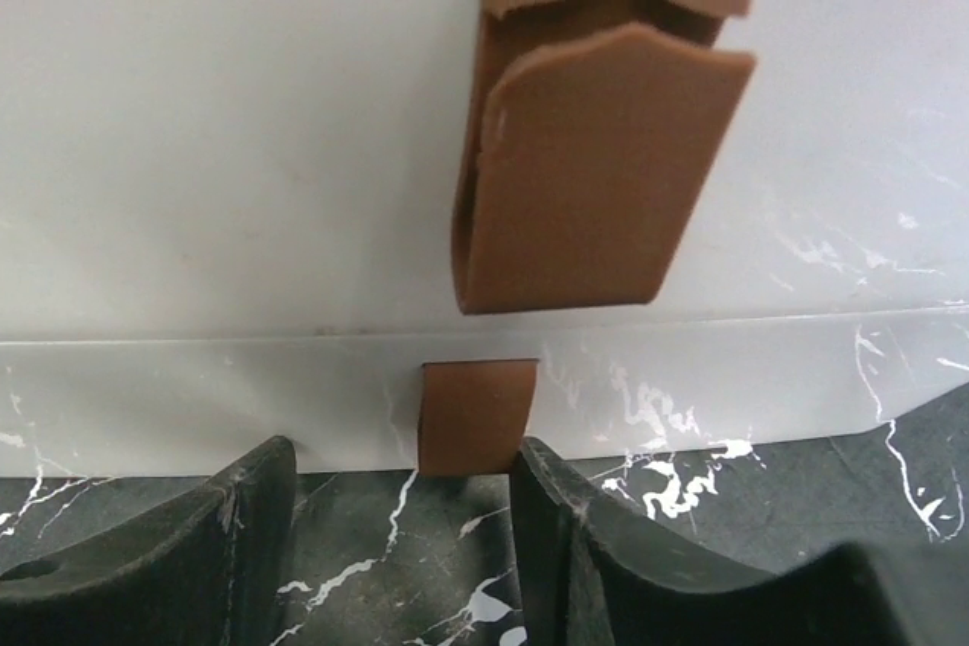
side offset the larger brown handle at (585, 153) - 2 cm to the right
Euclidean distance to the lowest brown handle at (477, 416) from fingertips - 3 cm
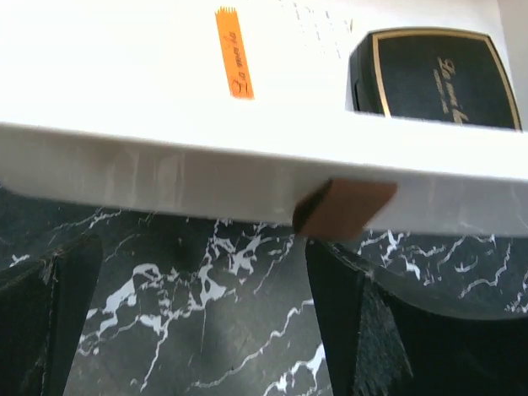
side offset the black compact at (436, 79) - 10 cm to the right
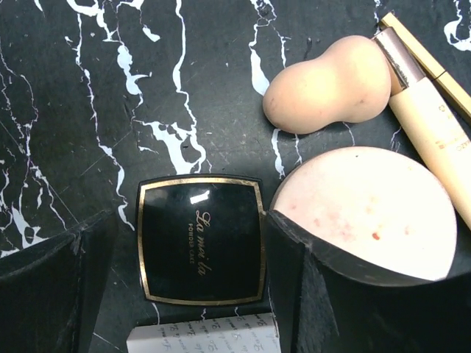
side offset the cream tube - 12 cm to the right
